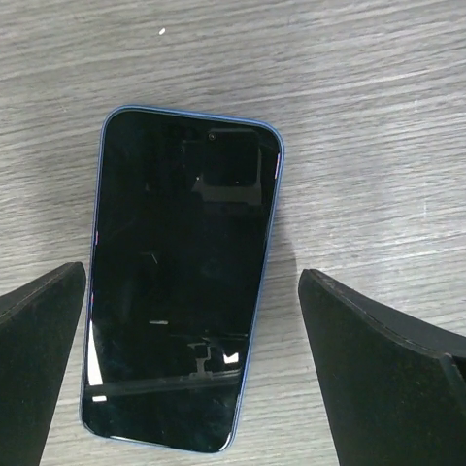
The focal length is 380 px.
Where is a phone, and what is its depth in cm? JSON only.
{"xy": [187, 189], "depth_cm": 15.0}
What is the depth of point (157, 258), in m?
0.156
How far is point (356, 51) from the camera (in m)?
0.147
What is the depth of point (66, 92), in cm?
15.3
